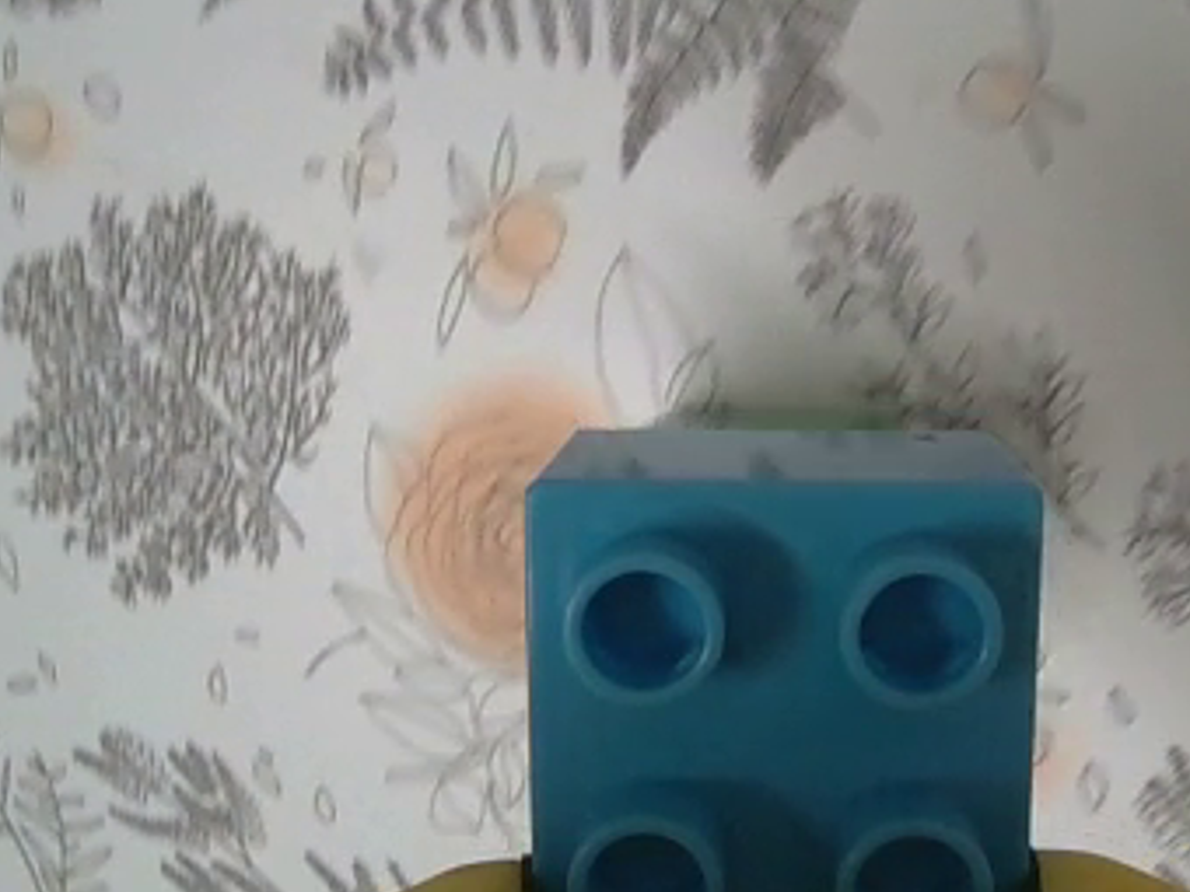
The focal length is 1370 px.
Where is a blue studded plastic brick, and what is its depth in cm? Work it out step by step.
Pixel: (785, 624)
Edges: (533, 843), (1027, 843)
Apparent size = 1027 - 533 = 494 px
Actual size ≈ 3.1 cm
Distance from the camera = focal length × actual size / apparent size = 1370 × 3.1 / 494 = 8.6 cm
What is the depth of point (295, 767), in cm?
21.0
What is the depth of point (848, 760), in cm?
8.5
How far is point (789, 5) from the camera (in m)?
0.183
